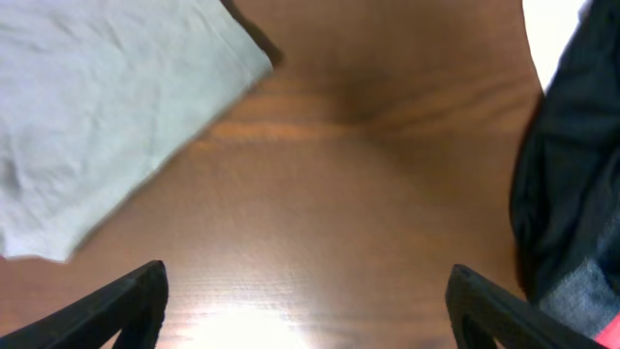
### i need the depth for pixel (503, 61)
Answer in millimeters. Just the number.
300

### depth from camera for pixel (128, 281)
Answer in millimeters. Just the number.
82

### Find the distance between pixel (134, 67) and the camera. Answer in millimeters. Just the number.
301

